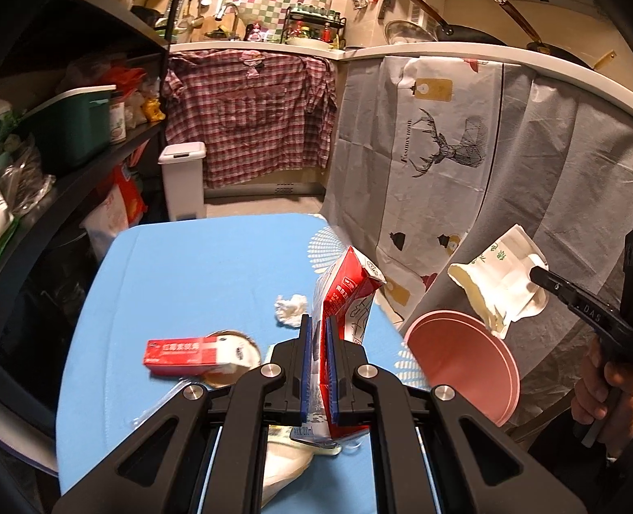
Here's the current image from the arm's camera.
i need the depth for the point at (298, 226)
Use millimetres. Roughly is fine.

528 mm.

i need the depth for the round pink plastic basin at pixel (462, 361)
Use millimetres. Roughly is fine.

437 mm.

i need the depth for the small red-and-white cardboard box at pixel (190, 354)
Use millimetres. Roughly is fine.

221 mm.

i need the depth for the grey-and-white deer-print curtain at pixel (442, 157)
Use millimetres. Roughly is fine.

516 mm.

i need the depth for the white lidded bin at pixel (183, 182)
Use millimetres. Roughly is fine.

876 mm.

